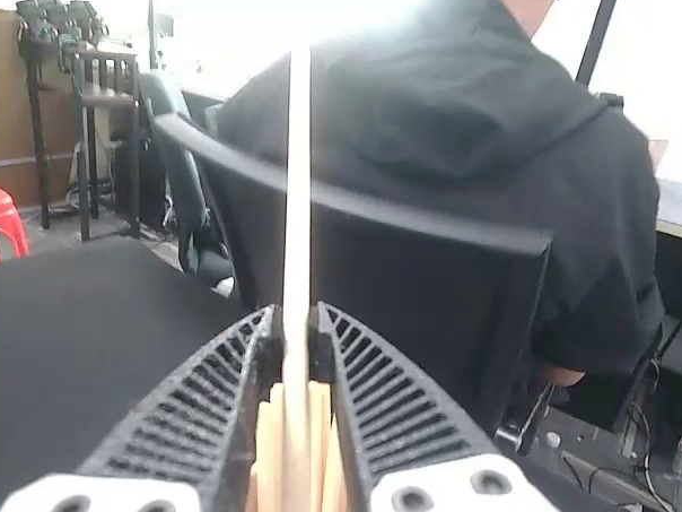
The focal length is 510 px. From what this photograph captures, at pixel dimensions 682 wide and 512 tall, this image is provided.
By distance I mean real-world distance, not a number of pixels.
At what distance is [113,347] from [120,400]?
0.062m

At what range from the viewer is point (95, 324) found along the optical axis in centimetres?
43.7

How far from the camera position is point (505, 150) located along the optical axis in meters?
0.341

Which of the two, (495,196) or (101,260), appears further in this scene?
(101,260)

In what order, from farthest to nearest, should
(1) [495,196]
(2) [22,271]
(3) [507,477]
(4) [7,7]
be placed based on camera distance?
(4) [7,7] → (2) [22,271] → (1) [495,196] → (3) [507,477]

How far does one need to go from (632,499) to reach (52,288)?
1.212 meters

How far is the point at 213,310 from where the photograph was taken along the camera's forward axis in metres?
0.484

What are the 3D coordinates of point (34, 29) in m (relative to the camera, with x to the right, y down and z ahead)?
(-0.613, -0.452, 1.018)

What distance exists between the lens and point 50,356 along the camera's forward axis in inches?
15.62

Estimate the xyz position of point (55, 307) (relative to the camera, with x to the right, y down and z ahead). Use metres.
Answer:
(-0.249, 0.045, 0.450)

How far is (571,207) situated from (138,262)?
0.416 metres

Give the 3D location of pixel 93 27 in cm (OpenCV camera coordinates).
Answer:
(-51.2, -47.1, 105.5)

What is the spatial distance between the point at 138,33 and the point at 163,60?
8.6cm

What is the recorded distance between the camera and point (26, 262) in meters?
0.507

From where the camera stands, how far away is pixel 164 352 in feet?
1.378

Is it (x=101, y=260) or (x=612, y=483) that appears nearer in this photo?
(x=101, y=260)

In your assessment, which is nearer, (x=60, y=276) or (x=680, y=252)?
(x=60, y=276)

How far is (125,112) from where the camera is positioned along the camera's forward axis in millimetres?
1103

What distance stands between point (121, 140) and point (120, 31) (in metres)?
0.238

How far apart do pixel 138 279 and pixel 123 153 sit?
2.404 ft

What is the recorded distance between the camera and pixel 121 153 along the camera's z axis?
1136 mm

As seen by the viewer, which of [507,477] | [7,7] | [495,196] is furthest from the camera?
[7,7]

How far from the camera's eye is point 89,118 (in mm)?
1068
